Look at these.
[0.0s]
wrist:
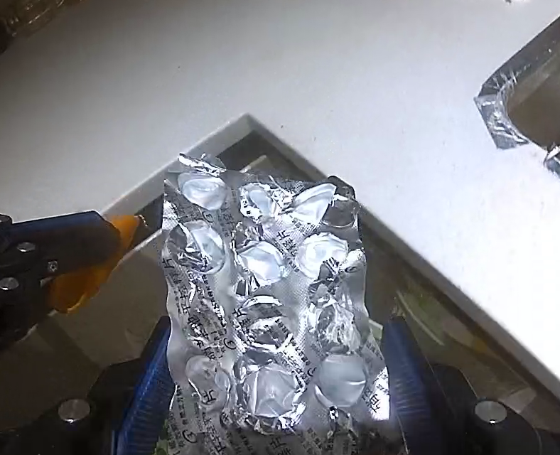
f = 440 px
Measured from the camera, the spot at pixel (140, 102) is 35.0 cm away.
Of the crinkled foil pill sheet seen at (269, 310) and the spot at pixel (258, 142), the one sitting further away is the spot at pixel (258, 142).
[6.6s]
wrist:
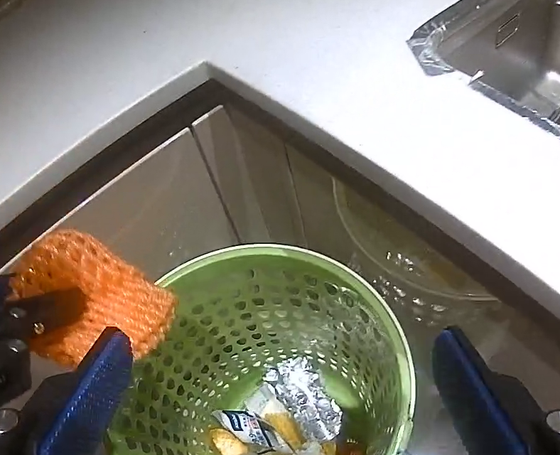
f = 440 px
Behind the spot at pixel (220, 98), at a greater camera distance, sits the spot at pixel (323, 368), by 19.3 cm.
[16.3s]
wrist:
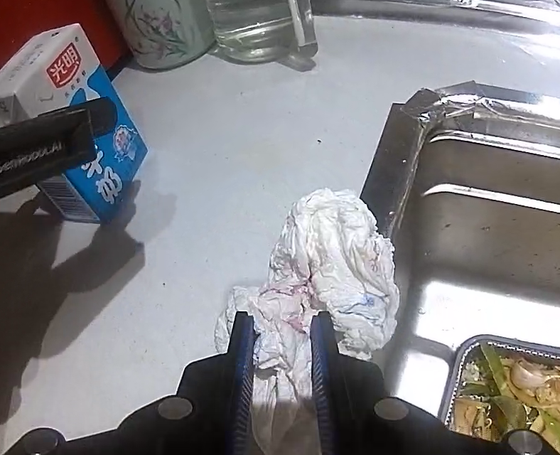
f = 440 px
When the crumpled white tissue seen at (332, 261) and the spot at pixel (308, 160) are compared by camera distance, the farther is the spot at pixel (308, 160).
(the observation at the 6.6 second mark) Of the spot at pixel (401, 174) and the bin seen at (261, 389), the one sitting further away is the bin seen at (261, 389).
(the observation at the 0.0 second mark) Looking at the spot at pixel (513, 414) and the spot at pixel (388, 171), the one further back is the spot at pixel (388, 171).
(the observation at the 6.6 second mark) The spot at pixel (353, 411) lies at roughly 52.6 cm from the camera.
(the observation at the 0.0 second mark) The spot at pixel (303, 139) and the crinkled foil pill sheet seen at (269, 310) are 17.2 cm apart.
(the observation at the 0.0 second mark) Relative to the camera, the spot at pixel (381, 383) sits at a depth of 11.4 cm.
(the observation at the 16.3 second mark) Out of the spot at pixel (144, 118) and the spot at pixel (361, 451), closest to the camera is the spot at pixel (361, 451).
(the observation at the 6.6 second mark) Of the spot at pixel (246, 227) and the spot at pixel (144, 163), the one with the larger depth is the spot at pixel (246, 227).
